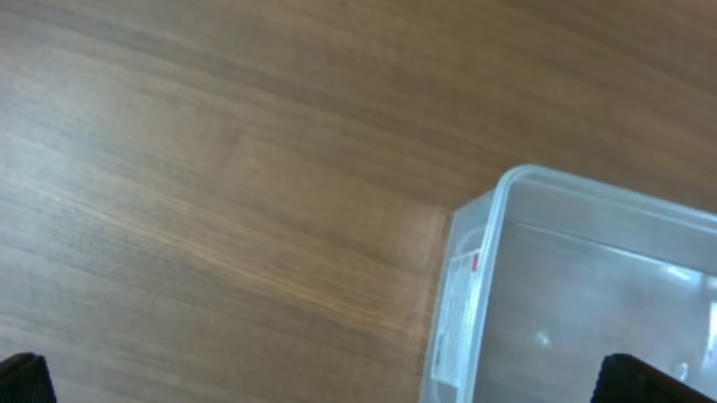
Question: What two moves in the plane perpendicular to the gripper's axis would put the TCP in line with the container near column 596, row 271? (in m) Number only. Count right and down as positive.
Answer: [0.204, 0.183]

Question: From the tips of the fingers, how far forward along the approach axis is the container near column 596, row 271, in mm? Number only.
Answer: 291

